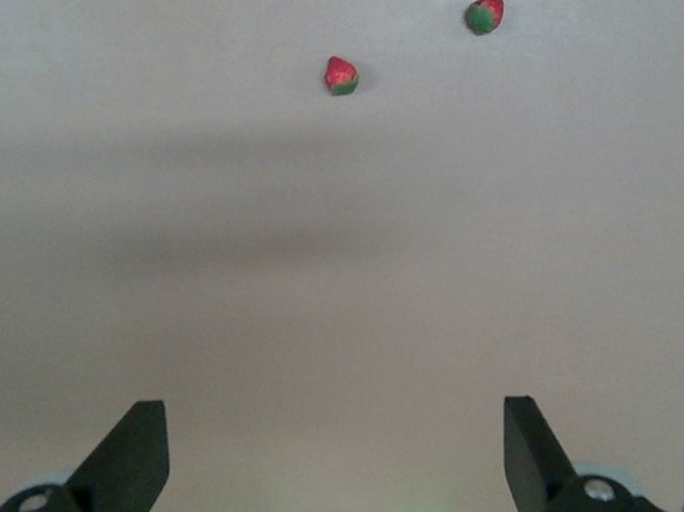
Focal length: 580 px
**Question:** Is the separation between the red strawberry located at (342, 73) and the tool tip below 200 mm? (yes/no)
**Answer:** no

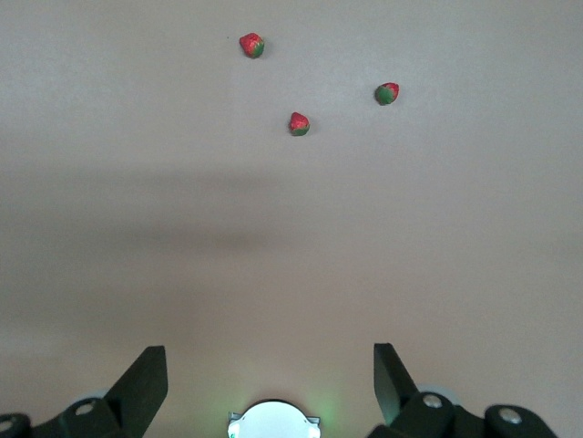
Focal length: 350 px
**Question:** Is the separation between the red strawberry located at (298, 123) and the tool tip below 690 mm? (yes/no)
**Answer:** yes

